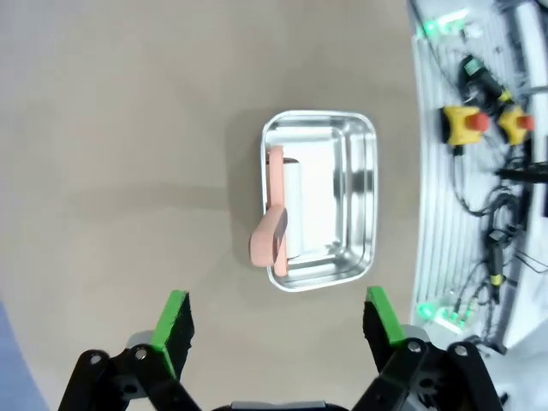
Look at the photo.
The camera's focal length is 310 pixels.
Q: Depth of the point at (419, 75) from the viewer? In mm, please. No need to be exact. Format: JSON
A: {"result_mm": 554}
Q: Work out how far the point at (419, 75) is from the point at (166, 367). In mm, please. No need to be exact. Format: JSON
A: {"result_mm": 663}
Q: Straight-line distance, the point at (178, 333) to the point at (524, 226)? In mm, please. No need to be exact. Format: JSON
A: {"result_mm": 961}
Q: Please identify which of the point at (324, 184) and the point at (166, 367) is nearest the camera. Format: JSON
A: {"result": "point at (166, 367)"}
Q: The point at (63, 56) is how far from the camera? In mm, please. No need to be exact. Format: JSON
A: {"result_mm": 266}
